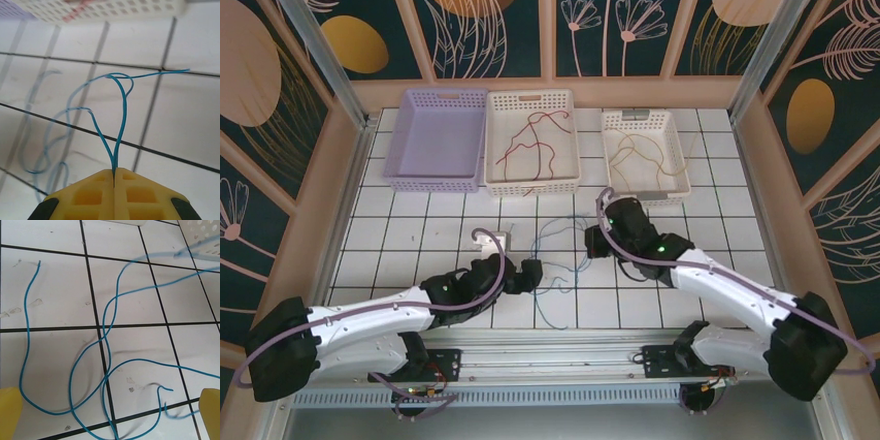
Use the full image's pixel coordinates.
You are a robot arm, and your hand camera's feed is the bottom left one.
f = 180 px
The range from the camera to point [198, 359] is 25 centimetres.
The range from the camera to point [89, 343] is 20 centimetres.
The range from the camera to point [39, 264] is 21 centimetres.
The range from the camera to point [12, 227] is 21 centimetres.
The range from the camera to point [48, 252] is 22 centimetres.
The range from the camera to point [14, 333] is 17 centimetres.
